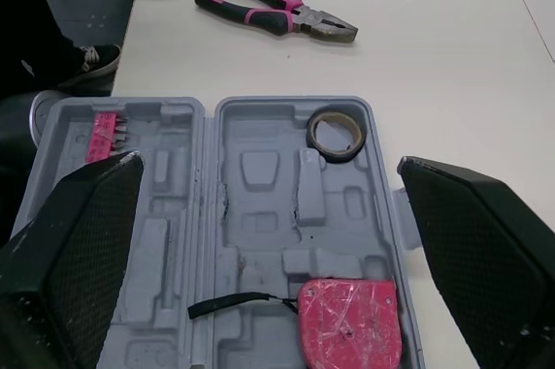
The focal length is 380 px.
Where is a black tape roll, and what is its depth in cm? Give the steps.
Position in the image: (334, 156)
Endpoints: (310, 117), (357, 153)
Size in the image = sqrt((357 - 310)**2 + (153 - 117)**2) = 59 px
Physical size ~ 4.4 cm
Depth = focal length * physical size / size in the image = 380 * 4.4 / 59 = 28.3 cm
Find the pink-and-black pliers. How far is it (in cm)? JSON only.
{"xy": [288, 15], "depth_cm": 34.7}
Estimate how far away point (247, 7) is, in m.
0.371
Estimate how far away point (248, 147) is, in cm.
29.0
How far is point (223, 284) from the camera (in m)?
0.230
